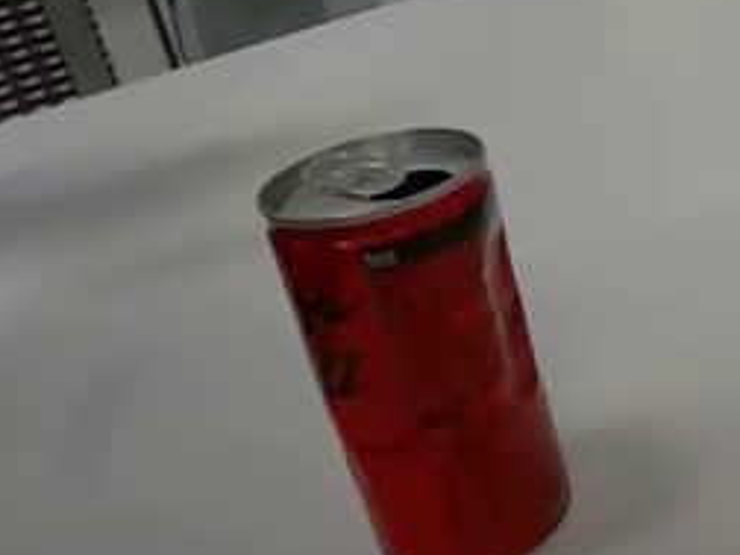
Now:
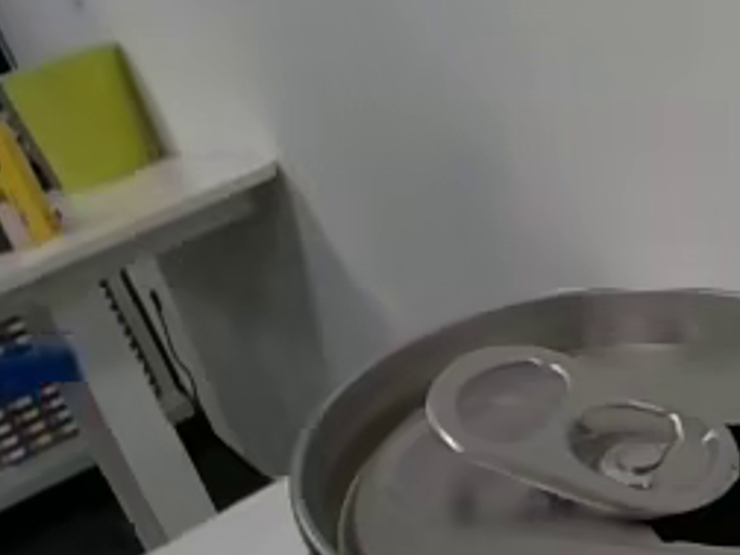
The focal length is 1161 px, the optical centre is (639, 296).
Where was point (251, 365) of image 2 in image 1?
hidden
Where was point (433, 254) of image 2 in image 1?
out of view
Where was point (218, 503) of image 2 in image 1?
hidden
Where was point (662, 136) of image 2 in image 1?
out of view
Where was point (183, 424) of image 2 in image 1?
hidden
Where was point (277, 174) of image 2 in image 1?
out of view
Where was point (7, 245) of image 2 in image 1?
out of view
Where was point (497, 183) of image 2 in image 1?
out of view
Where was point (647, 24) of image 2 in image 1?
out of view
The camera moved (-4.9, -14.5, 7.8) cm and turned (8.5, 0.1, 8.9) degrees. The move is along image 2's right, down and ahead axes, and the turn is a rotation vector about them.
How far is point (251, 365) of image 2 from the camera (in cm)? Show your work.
Same point in image 1: hidden, so can't triangulate
Estimated depth ≈ 234.8 cm
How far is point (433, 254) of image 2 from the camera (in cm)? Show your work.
Same point in image 1: out of view, so can't triangulate
Estimated depth ≈ 124.4 cm
